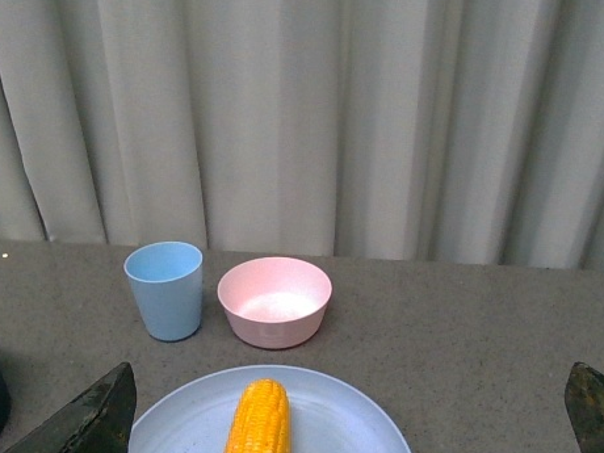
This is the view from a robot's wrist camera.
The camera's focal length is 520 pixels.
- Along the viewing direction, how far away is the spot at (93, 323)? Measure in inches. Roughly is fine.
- about 22 inches
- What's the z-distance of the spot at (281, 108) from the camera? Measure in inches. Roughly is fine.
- about 24 inches
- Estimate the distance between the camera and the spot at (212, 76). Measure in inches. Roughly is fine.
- about 25 inches
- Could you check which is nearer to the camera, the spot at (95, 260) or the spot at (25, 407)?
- the spot at (25, 407)
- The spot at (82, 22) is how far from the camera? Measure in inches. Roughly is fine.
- about 24 inches
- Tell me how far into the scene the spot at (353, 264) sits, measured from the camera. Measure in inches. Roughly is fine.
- about 27 inches
